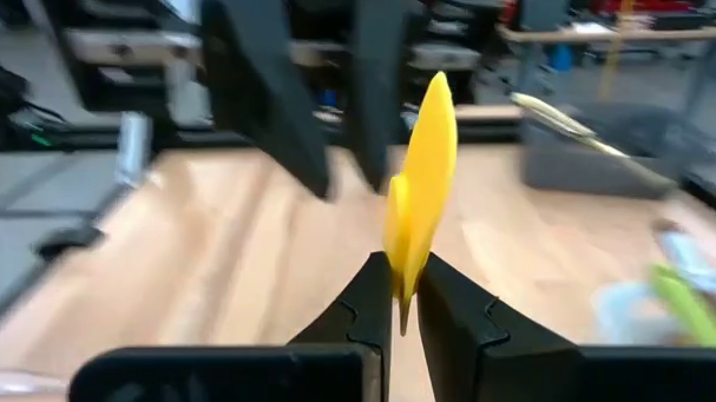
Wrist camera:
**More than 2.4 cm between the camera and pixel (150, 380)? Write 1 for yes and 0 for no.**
1

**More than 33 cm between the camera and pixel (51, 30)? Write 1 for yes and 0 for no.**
0

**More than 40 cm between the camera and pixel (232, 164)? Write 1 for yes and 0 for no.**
1

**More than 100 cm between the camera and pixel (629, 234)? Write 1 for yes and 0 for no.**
0

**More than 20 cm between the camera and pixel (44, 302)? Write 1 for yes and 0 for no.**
1

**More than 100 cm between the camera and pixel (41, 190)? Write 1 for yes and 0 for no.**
1

